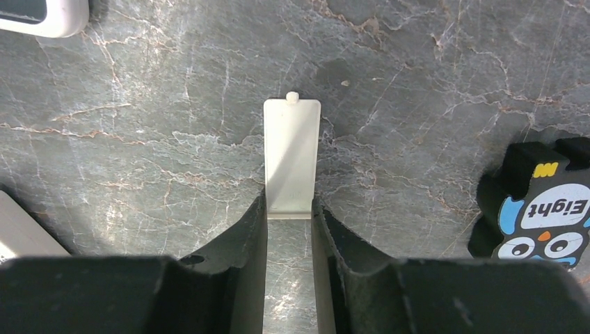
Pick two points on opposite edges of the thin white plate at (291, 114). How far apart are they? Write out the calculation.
Real size ≈ 2.4 cm
Opposite edges: (265, 155), (316, 155)
Apparent size = 316 − 265 = 51 px
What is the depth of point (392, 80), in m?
0.12
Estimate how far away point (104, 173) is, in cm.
14.2
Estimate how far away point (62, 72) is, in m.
0.12
